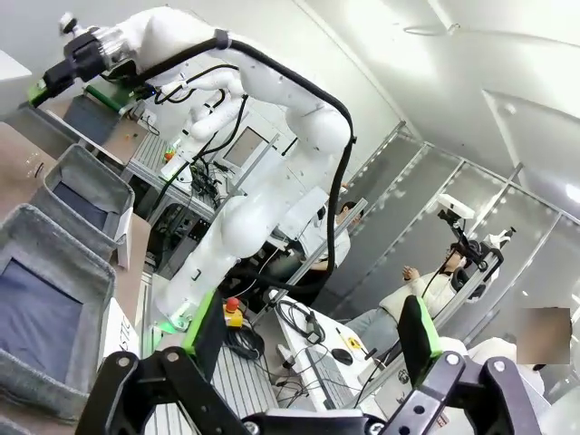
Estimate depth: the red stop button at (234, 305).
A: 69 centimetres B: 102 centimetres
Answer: B
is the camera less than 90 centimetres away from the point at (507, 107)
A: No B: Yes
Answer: A
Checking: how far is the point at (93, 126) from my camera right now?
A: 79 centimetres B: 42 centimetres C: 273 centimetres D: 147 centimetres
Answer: D
